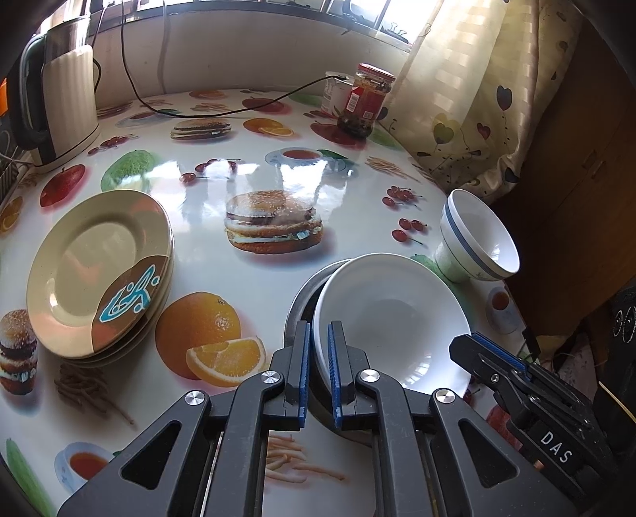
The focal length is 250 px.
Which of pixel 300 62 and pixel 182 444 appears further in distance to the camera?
pixel 300 62

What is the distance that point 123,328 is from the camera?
4.20 inches

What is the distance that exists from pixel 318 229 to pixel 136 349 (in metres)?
0.19

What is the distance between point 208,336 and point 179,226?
0.11 meters

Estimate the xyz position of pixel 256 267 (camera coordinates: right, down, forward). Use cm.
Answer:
(-4.9, 0.0, 19.7)

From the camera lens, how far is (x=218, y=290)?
176 mm

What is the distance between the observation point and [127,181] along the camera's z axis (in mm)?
206

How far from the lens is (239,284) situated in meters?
0.18

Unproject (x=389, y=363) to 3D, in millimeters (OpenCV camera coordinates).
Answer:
(49, 65, 149)

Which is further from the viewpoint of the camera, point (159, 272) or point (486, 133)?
point (486, 133)

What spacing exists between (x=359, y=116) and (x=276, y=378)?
1.367 ft

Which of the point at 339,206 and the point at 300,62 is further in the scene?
the point at 300,62

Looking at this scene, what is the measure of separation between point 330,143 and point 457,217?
24.2 cm

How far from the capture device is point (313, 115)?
41.4 cm

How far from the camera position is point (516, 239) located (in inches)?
28.51

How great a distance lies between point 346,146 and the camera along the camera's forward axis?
0.36 metres

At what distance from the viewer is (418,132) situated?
0.48 m
